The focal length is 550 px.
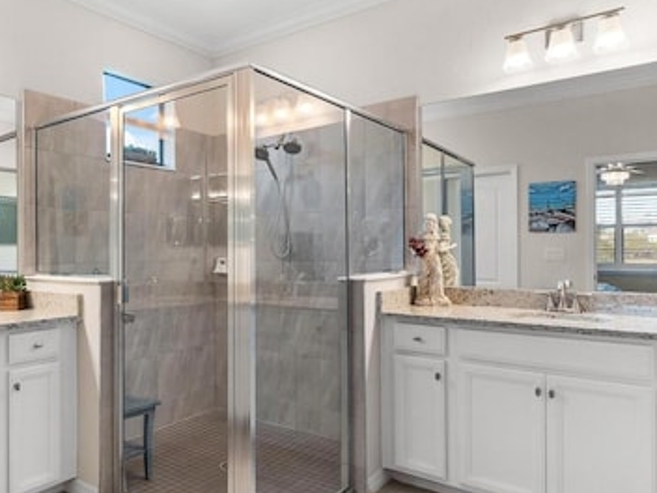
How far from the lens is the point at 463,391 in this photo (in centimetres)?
280

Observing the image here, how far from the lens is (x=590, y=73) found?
299cm

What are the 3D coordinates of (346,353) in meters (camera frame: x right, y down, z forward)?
(0.07, 0.56, 2.93)

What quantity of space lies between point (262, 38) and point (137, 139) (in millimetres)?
1738

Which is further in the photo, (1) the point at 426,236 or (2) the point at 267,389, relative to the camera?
(1) the point at 426,236

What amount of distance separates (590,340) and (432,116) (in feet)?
4.91

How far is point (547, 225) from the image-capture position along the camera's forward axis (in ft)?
10.1

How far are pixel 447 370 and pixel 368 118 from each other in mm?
1402

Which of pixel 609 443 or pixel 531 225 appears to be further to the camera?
pixel 531 225

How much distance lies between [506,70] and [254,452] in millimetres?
2363

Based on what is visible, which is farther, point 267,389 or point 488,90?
point 488,90

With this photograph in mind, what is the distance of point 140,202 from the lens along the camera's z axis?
267 centimetres

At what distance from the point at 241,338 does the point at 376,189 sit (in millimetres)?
1327

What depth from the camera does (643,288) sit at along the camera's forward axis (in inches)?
115

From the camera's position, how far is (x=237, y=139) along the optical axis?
7.38 feet

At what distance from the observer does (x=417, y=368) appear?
2935 millimetres

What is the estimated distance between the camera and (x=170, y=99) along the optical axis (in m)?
2.51

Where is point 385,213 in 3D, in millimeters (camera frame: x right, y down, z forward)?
(300, -185, 3269)

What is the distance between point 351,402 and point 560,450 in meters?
0.94

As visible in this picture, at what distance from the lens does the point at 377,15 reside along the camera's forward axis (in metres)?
3.57

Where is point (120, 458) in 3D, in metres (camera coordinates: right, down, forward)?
(-1.04, 1.06, 2.63)
